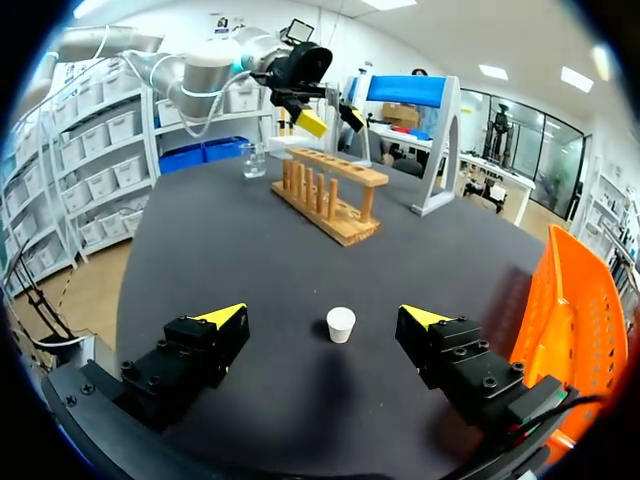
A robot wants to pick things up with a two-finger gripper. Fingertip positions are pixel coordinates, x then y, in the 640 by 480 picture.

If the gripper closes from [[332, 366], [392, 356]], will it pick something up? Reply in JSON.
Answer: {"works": false, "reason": "misses"}

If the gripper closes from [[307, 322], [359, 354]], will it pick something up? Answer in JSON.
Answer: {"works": true}

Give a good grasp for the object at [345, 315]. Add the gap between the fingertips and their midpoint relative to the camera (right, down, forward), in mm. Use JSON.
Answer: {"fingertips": [[313, 327], [364, 334]], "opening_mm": 42, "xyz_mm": [12, 79, 159]}

